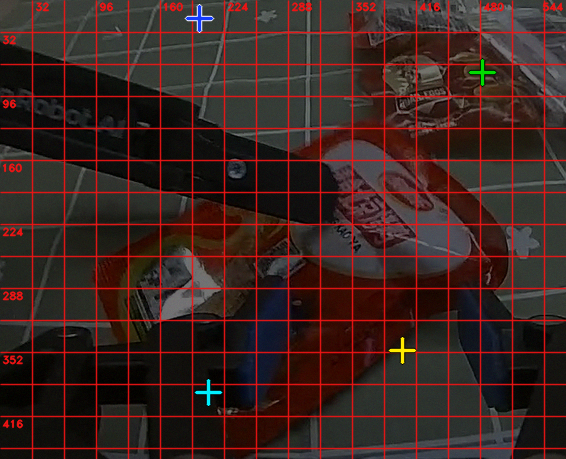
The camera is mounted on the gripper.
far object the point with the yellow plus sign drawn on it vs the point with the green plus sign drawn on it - the point with the green plus sign drawn on it
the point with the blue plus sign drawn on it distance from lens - 36.6 cm
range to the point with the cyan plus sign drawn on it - 7.6 cm
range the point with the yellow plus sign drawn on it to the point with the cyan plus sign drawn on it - 12.1 cm
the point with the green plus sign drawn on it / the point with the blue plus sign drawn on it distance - 18.9 cm
